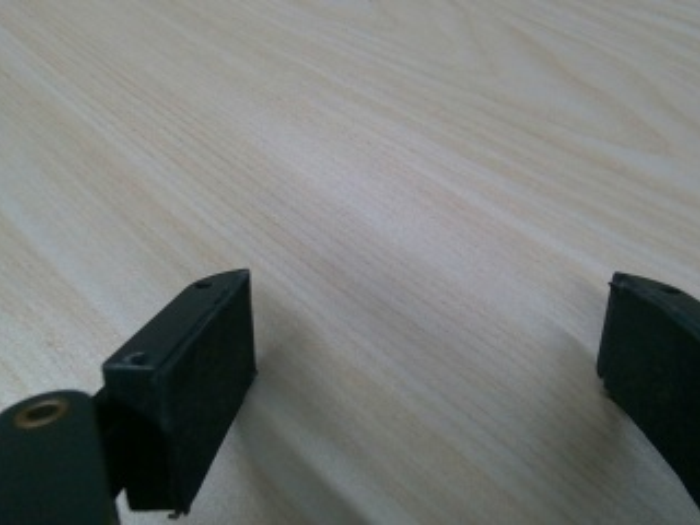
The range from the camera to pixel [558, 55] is 15.0cm.
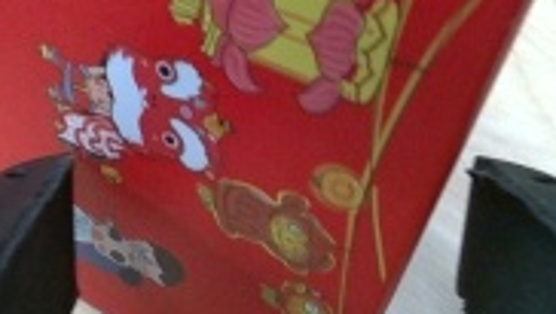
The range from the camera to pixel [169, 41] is 7.0cm.
